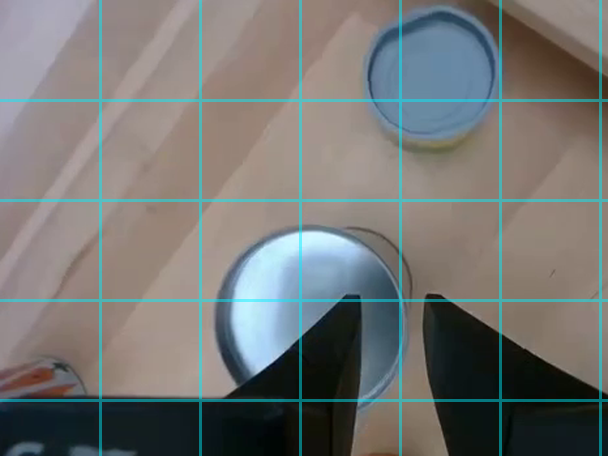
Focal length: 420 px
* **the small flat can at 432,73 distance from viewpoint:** 8 in
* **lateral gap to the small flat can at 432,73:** right by 1 in
